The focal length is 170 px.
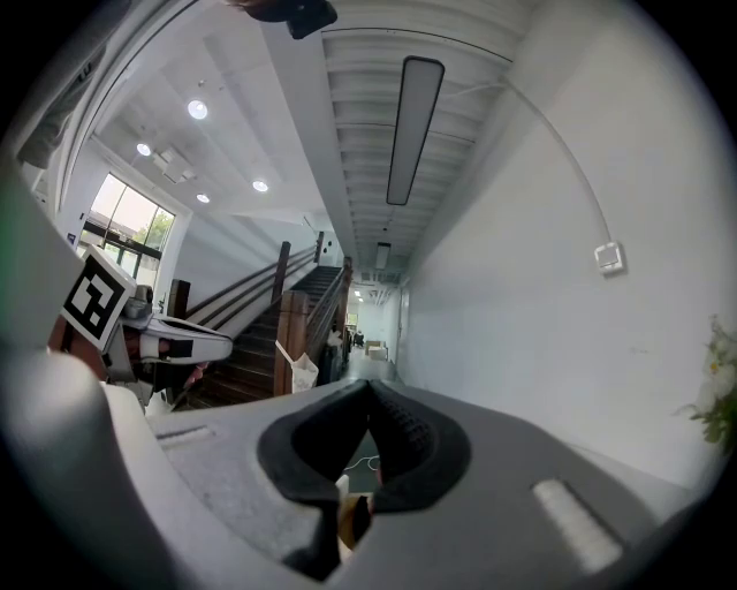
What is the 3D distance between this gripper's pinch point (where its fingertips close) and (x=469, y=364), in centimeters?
125.4

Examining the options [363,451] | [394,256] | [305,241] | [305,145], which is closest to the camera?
[305,145]

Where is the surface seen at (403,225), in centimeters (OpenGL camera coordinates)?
(50.1, 107.2, -248.7)

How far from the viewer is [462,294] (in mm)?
1288

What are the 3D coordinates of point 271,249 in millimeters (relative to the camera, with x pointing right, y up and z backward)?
(-1894, 900, -3013)

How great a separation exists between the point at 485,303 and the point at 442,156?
1318 mm

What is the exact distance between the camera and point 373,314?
17.040 feet

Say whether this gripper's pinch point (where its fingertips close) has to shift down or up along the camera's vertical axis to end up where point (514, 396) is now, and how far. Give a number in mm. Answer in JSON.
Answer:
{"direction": "down", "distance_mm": 416}

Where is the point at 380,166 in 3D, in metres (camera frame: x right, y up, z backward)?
(0.100, 1.260, -1.459)

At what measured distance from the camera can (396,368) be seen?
3.945 meters

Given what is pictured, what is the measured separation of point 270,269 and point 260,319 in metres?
0.987

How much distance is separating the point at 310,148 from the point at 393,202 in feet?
2.774

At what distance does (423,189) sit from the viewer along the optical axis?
5.600 ft

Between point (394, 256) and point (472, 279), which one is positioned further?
point (394, 256)

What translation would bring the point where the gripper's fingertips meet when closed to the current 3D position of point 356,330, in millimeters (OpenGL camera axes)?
(-407, -953, -5021)

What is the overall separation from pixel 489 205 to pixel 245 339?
3.028 m

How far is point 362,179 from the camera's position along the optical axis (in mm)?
1650

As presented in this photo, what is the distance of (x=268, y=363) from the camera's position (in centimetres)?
180.6

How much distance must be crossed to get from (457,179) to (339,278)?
2.102 metres

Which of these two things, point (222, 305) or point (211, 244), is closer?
point (211, 244)

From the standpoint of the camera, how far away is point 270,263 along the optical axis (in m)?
3.006

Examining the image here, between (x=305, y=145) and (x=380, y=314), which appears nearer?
(x=305, y=145)

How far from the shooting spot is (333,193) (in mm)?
1660

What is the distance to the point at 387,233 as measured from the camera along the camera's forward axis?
2.787 metres

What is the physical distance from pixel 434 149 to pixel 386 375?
395.1 cm

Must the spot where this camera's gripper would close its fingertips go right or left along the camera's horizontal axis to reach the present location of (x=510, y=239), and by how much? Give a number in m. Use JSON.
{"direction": "right", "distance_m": 0.754}

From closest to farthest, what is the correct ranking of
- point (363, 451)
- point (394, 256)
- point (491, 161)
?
point (491, 161) < point (363, 451) < point (394, 256)
